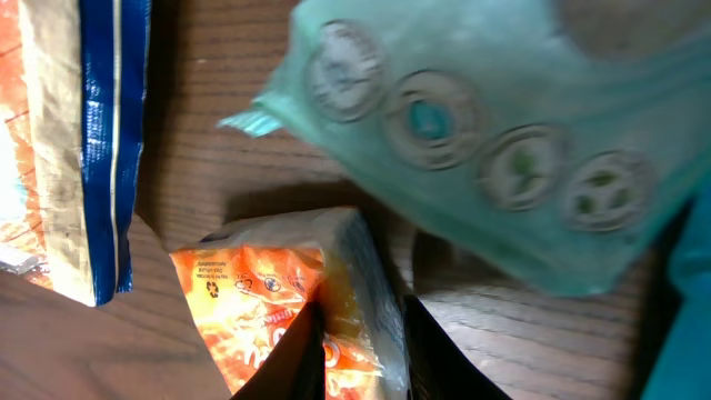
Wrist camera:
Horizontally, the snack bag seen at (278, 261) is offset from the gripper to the left.
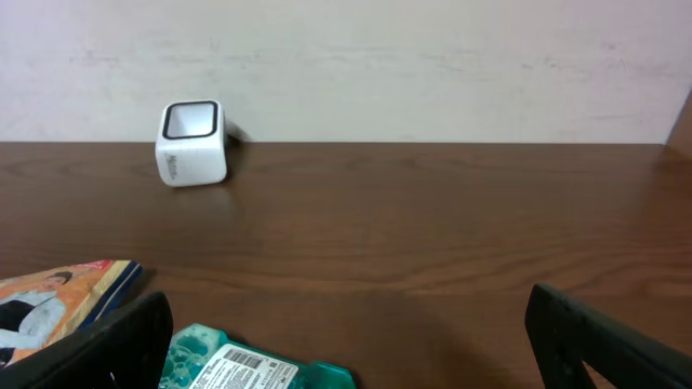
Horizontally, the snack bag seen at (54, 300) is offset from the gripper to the left.
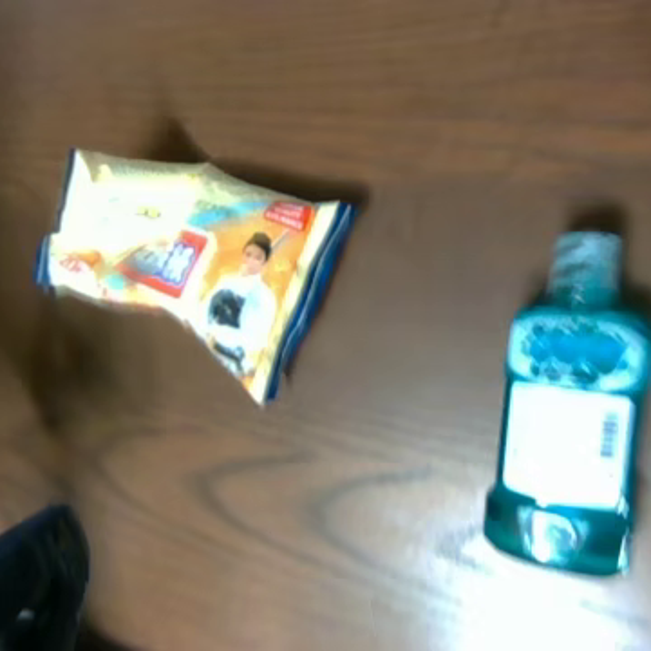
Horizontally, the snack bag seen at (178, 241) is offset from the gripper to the left.
